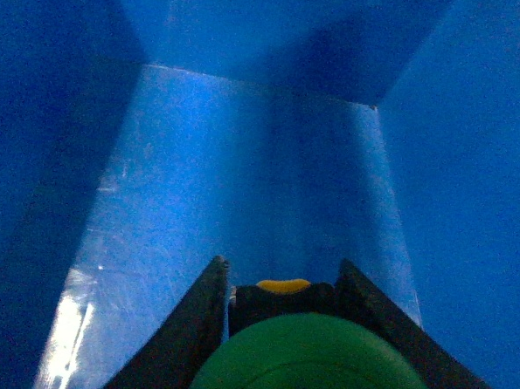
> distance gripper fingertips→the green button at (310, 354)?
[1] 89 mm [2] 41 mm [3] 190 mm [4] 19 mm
2
